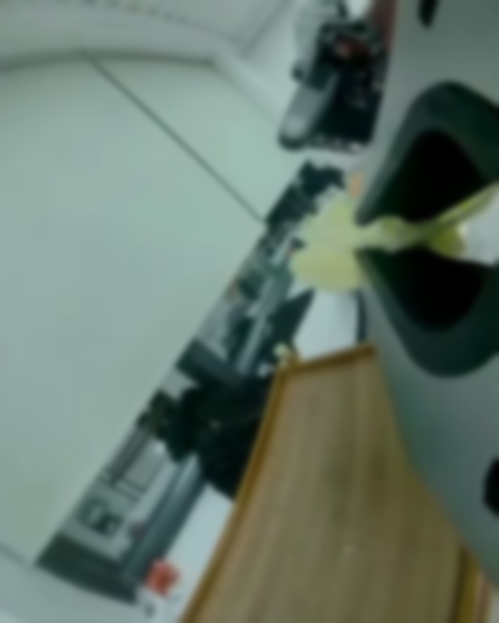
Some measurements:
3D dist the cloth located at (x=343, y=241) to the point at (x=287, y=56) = 4.002 m
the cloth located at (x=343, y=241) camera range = 0.108 m
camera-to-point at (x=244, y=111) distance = 1.784 m
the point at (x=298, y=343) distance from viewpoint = 0.996 m
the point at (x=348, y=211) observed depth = 0.110 m
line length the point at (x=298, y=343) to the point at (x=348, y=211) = 0.918 m
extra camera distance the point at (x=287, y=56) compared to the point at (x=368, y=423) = 1.673 m
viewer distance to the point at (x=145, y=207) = 0.842 m
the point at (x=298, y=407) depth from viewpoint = 0.380 m
